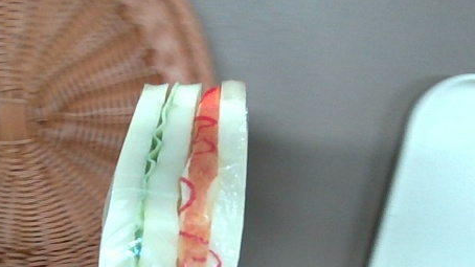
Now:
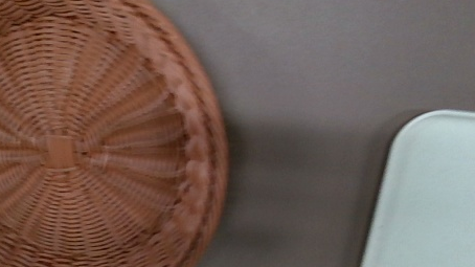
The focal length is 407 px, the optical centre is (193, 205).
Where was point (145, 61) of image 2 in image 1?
[119, 7]
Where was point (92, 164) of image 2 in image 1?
[52, 136]
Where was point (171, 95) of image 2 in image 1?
[148, 52]
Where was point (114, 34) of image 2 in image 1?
out of view
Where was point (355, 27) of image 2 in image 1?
out of view
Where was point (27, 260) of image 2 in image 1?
out of view
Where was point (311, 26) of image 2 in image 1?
out of view
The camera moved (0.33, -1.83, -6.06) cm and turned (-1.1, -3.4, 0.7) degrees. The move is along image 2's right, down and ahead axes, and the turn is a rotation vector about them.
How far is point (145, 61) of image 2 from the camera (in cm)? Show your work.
Same point in image 1: (119, 7)
Lens distortion: small
Without the rotation = (119, 7) rotated by (1.1, 3.4, -0.7) degrees = (141, 0)
Disparity in y = 0 − 61 = -61 px
Pixels from centre = 0 − 205 = -205 px
Depth = (focal length × move down − pixels from centre × move ahead) / disparity = (407 × (-1.83) − (-205) × (-6.06)) / (-61) = (-744.81 − 1242.3) / (-61) = -1987.11 / (-61) = 32.6 cm
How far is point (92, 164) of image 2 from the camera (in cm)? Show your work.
Same point in image 1: (52, 136)
Lens distortion: small
Without the rotation = (52, 136) rotated by (1.1, 3.4, -0.7) degrees = (77, 131)
Disparity in y = 131 − 164 = -33 px
Pixels from centre = 131 − 205 = -74 px
Depth = (focal length × move down − pixels from centre × move ahead) / disparity = (407 × (-1.83) − (-74) × (-6.06)) / (-33) = (-744.81 − 448.44) / (-33) = -1193.25 / (-33) = 36.2 cm
